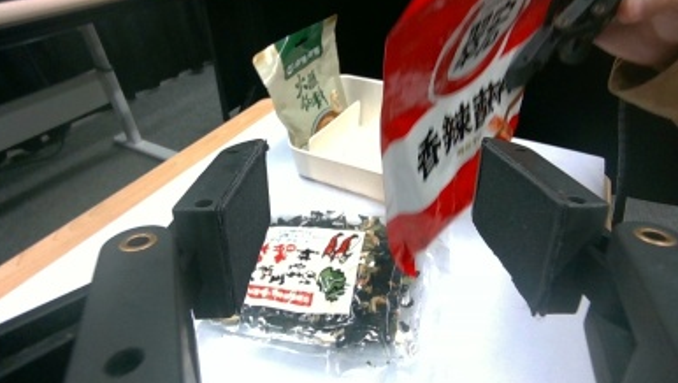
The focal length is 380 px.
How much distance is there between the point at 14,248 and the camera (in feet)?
4.532

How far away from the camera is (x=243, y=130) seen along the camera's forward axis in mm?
641

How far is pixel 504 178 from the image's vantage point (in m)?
0.095

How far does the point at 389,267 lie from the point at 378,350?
7.9 centimetres

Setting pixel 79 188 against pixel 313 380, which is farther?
pixel 79 188

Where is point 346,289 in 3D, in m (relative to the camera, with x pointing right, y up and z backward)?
(0.007, -0.085, -0.334)

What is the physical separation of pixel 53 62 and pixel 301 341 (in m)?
2.214

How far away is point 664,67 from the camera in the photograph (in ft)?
1.002

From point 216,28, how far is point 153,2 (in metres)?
0.275

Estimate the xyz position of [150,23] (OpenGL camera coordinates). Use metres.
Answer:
(-1.120, 0.997, -2.262)

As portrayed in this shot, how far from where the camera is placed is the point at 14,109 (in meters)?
1.463

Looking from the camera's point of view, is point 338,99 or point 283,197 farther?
point 338,99

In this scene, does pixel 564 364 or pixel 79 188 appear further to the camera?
pixel 79 188

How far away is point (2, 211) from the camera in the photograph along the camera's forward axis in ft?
5.068

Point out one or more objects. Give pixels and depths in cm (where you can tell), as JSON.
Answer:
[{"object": "white tray", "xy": [346, 150], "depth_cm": 51.8}, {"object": "red snack bag", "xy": [452, 115], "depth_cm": 22.2}, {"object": "clear crinkly packet", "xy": [329, 281]}, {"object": "pale green-topped pouch", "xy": [302, 79], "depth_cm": 47.4}]

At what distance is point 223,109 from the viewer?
165.9 centimetres

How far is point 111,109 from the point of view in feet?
7.246

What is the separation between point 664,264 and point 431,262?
30.9 cm
